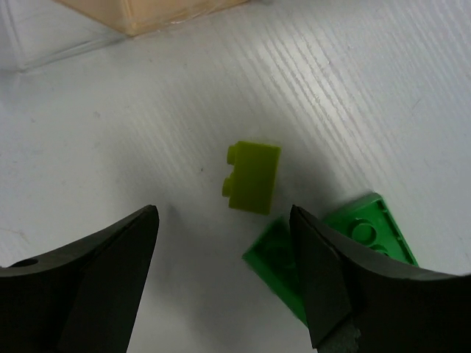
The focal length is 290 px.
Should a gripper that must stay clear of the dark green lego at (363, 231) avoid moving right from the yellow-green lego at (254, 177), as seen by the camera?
Yes
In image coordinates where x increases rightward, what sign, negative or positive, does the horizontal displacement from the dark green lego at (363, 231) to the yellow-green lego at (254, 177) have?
Negative
